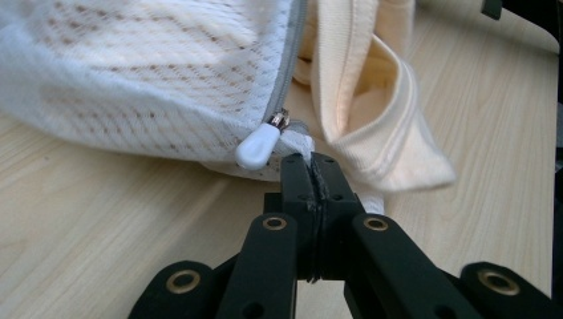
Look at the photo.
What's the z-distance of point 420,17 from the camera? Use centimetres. 28.7 centimetres
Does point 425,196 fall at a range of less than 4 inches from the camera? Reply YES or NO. NO
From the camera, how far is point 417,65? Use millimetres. 246 millimetres
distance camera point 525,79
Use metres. 0.273 metres
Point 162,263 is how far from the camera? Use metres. 0.131 metres
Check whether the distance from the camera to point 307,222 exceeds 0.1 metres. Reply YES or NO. NO
